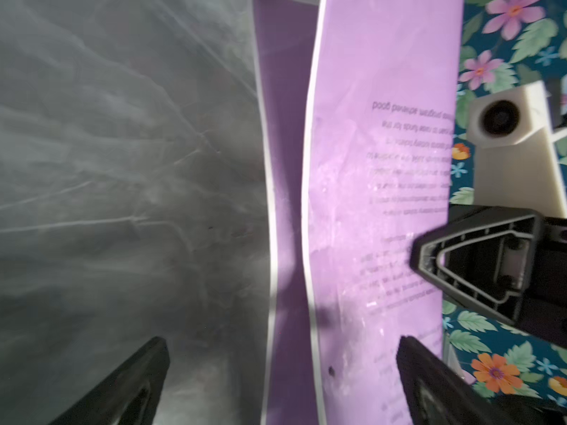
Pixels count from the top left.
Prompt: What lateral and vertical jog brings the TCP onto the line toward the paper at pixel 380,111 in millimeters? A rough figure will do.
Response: right by 40 millimeters / up by 79 millimeters

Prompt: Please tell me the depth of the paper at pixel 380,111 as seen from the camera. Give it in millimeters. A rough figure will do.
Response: around 102 millimeters

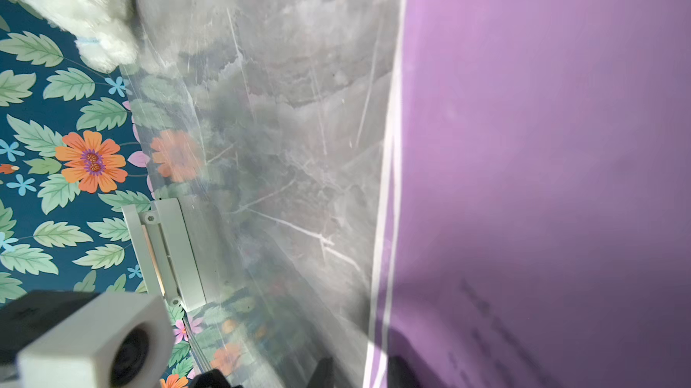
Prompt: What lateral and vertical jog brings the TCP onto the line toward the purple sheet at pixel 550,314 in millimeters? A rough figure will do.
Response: right by 43 millimeters / up by 45 millimeters

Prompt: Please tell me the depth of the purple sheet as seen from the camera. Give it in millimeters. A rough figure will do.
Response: around 57 millimeters

